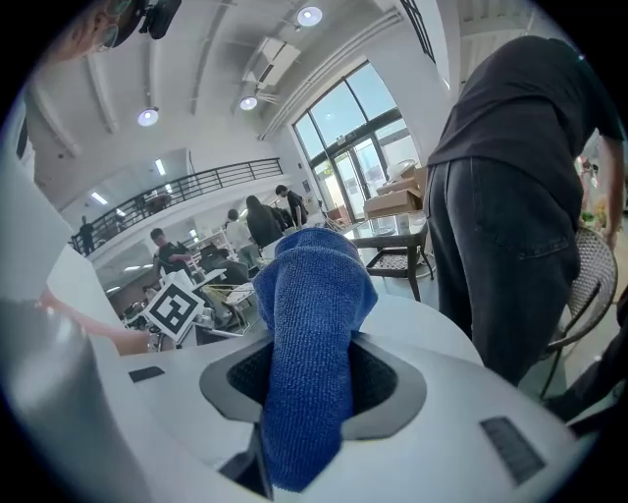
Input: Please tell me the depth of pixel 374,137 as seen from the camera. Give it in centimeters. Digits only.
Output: 334.1
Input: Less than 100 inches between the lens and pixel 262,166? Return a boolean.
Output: False
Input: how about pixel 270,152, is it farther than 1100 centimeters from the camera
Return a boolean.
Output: False
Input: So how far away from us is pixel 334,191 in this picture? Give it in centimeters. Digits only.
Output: 511.1
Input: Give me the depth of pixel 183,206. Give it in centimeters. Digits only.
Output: 348.3
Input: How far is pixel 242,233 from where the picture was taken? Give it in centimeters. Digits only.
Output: 238.7
